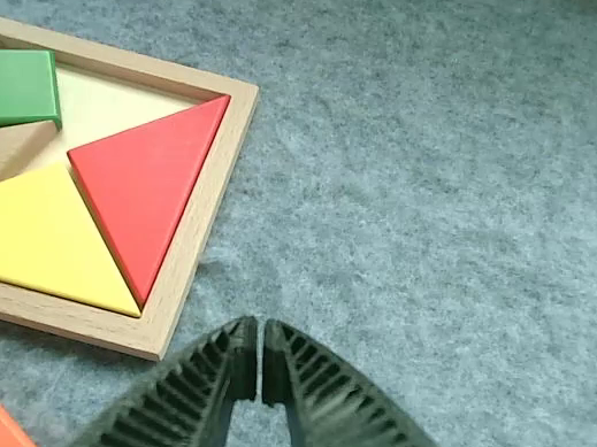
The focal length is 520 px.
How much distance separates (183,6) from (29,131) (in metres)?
0.104

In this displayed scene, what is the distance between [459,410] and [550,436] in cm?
3.1

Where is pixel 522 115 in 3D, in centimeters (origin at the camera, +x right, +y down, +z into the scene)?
(10.5, -5.1, 24.7)

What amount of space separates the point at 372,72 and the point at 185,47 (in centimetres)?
8.8

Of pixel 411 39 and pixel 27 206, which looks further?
pixel 411 39

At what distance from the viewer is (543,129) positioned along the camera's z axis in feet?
0.802

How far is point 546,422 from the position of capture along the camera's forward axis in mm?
174

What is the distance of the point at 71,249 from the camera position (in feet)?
0.565

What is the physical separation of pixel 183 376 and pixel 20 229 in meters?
0.105

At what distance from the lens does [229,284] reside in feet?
0.604

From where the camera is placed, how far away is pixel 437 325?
7.37 inches

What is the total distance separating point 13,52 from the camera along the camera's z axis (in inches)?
8.07

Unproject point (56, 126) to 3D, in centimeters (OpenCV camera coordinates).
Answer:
(-9.4, -3.7, 20.2)

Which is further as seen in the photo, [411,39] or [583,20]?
[583,20]

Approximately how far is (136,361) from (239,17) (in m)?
0.172

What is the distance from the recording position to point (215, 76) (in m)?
0.221

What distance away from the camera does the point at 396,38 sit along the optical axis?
26.3 cm

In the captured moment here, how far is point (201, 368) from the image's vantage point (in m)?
0.106

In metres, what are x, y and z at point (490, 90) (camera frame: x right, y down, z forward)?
(0.092, -0.064, 0.253)

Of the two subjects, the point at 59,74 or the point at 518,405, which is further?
the point at 59,74

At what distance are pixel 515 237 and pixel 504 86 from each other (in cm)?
8.5

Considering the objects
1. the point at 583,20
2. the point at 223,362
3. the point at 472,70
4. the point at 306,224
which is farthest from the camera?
the point at 583,20

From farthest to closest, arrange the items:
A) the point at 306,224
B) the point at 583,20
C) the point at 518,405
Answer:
the point at 583,20
the point at 306,224
the point at 518,405
